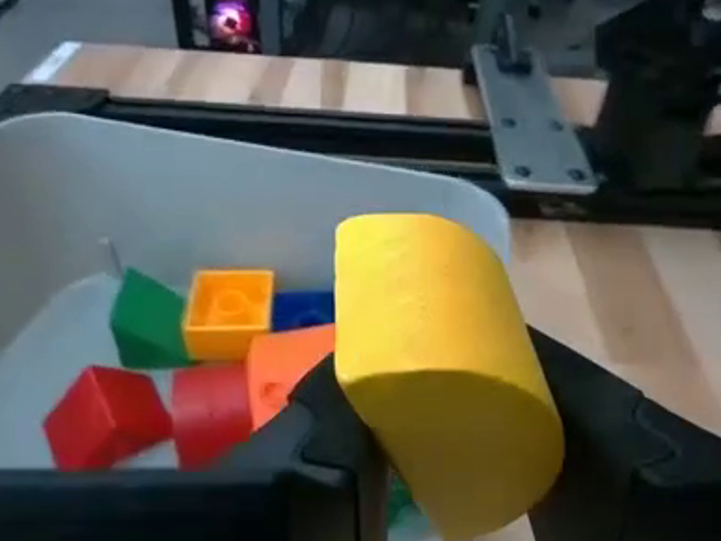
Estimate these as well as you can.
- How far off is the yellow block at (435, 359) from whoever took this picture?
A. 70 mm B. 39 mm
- A
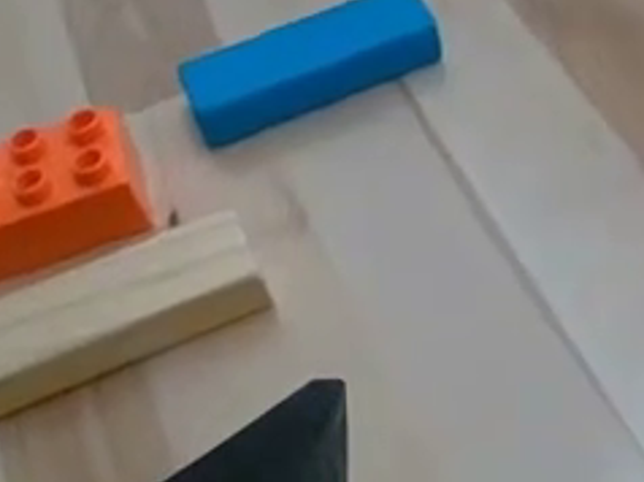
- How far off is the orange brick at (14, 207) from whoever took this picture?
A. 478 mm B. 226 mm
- B
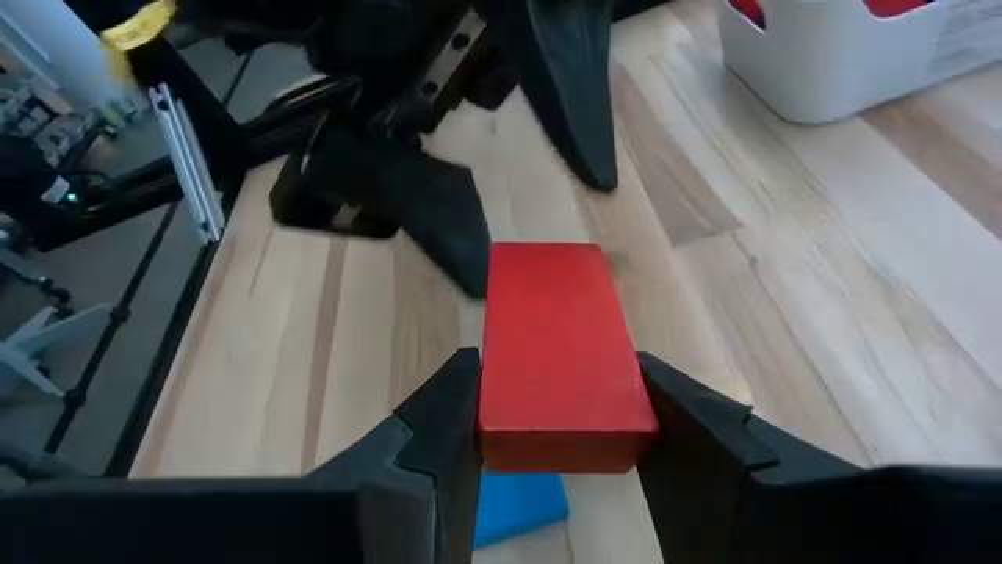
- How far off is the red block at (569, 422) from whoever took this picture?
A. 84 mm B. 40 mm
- A
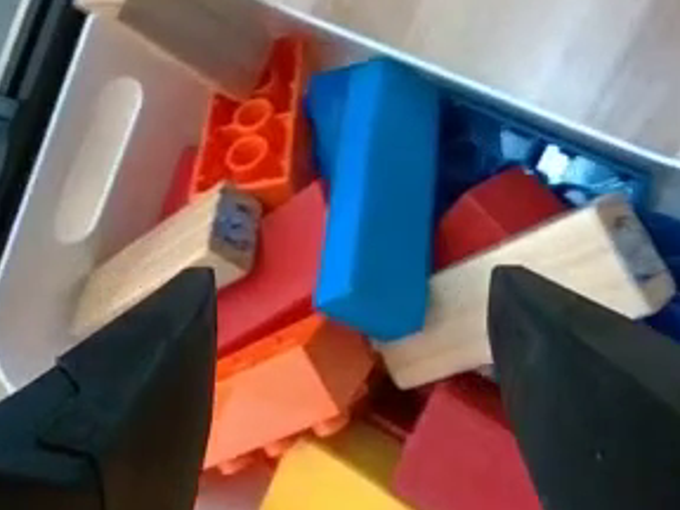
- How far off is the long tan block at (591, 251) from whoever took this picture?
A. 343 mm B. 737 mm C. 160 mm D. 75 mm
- C
